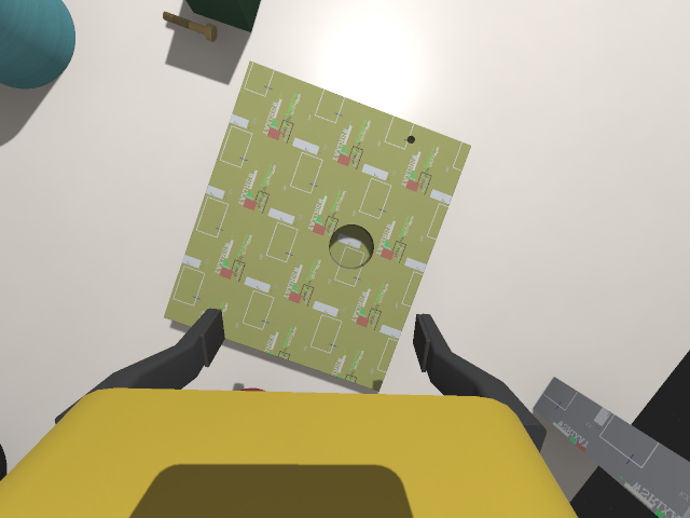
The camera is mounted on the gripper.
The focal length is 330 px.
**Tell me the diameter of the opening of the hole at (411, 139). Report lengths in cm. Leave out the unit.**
0.6

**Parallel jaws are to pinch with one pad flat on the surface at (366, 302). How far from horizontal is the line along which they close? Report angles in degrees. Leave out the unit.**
90

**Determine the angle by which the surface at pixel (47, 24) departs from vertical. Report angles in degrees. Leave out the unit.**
1

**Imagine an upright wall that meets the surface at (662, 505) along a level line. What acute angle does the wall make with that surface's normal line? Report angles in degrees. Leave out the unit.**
90

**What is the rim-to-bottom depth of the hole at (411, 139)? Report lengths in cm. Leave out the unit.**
0.7

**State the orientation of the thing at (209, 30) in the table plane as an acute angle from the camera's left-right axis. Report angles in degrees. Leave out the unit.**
19

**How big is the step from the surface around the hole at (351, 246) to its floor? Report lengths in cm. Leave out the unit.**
1.8

